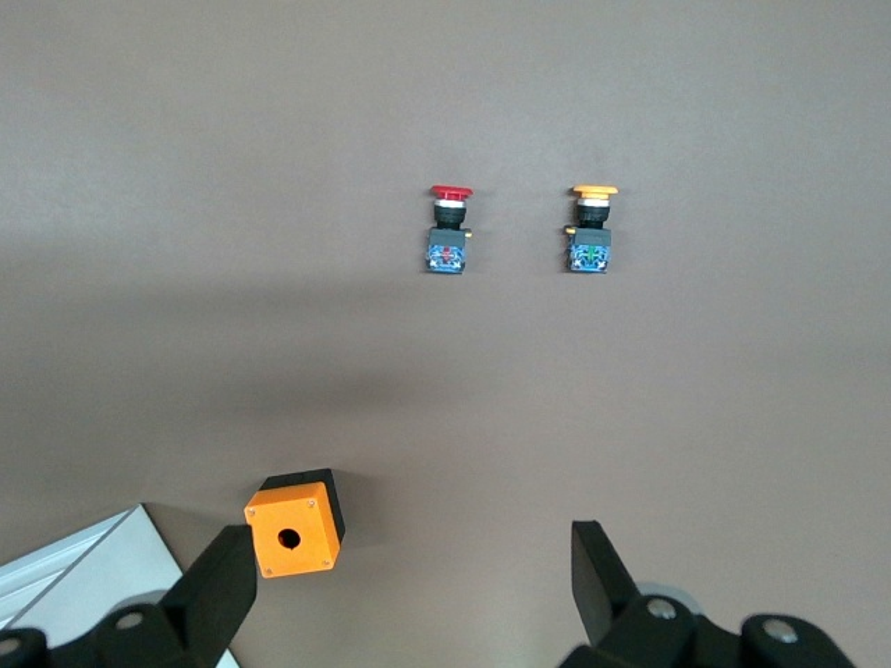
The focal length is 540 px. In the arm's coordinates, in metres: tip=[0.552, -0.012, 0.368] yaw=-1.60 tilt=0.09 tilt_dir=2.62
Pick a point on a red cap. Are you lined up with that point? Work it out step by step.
Red cap: at (455, 194)
Where the gripper would land: (449, 323)
Error right in the image: about 0.007 m
Error up in the image: about 0.121 m
Image right, in the arm's axes = (cos(yaw), sin(yaw)) = (cos(-1.60), sin(-1.60)) = (-0.029, -1.000)
Image up, in the arm's axes = (-sin(yaw), cos(yaw)) = (1.000, -0.029)
Move = error right * image right + error up * image up = 0.007 * (-0.029, -1.000) + 0.121 * (1.000, -0.029) = (0.121, -0.011) m
Target = tip + move = (0.552, -0.012) + (0.121, -0.011) = (0.673, -0.023) m
Distance to move = sqrt(0.121^2 + (-0.011)^2) = 0.121 m
Lined up (within 0.02 m)? 0.121 >= 0.02, so no
